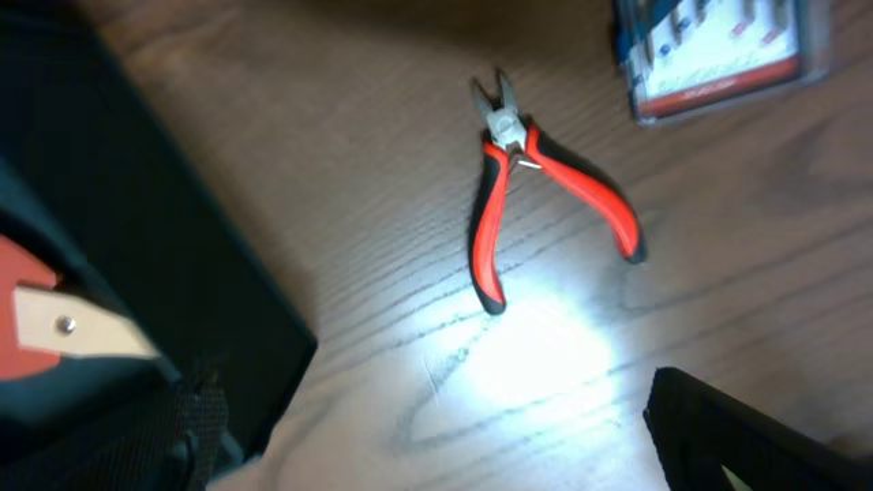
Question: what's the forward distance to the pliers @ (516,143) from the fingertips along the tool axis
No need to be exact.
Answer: around 13 cm

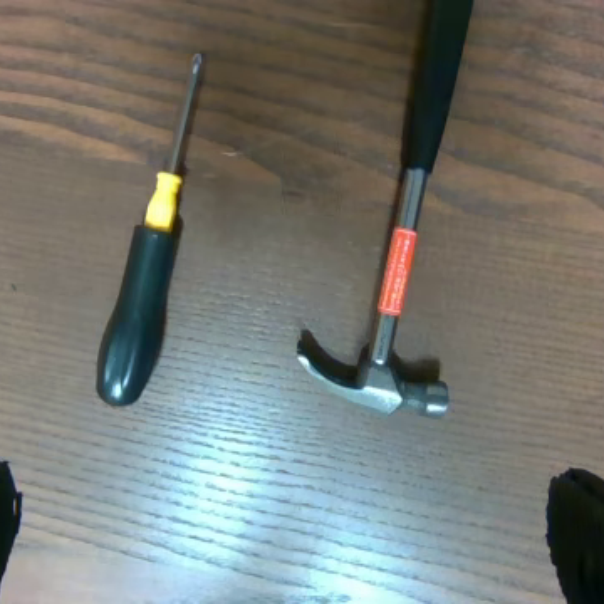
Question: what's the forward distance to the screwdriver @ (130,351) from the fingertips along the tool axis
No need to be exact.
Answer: around 12 cm

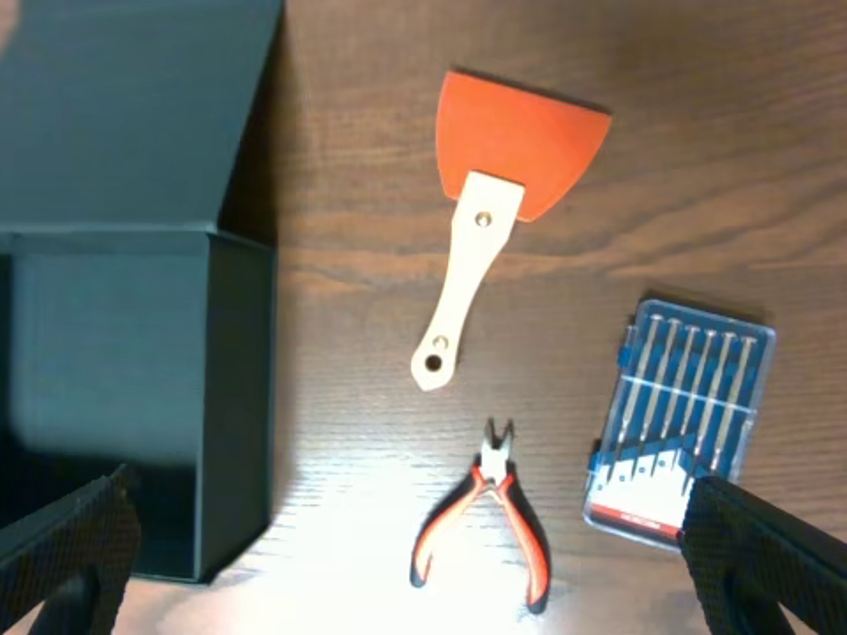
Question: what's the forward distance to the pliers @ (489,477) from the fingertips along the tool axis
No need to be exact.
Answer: around 20 cm

